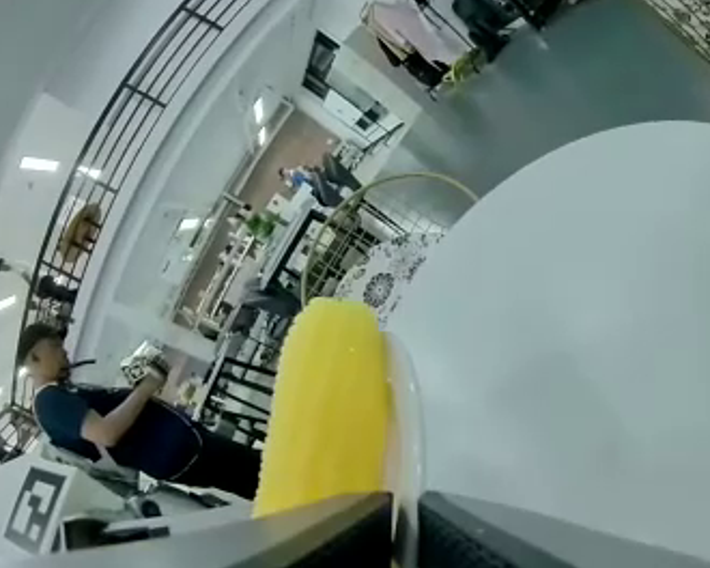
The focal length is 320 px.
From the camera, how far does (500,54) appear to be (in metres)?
3.047

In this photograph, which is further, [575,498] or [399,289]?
[399,289]

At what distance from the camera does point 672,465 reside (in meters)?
0.103

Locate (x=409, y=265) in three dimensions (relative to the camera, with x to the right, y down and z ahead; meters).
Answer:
(0.142, -0.050, 0.850)

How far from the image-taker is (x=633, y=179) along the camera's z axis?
0.220 meters

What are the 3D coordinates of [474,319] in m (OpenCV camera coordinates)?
(0.122, 0.035, 0.319)

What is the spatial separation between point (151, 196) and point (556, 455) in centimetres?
500.0

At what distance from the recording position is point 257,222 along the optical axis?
258.2cm

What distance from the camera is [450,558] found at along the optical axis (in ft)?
0.225

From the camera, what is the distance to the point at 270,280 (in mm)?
2028

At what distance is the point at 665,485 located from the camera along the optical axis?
0.101m

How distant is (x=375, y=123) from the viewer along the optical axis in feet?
18.513

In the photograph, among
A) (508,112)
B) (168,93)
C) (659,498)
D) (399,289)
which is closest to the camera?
(659,498)

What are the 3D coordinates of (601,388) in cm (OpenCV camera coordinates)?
(15.9, 6.4, 16.7)

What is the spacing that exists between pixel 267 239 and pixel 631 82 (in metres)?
2.531

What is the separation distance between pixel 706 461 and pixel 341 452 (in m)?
0.182

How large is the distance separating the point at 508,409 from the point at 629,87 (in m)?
2.040

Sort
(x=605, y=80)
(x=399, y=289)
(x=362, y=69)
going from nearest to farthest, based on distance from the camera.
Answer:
(x=399, y=289)
(x=605, y=80)
(x=362, y=69)

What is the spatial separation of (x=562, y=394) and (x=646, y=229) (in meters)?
0.145

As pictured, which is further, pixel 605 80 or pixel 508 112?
pixel 508 112

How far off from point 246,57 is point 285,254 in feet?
12.213

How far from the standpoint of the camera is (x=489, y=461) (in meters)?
0.210

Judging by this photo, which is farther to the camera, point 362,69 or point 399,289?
point 362,69
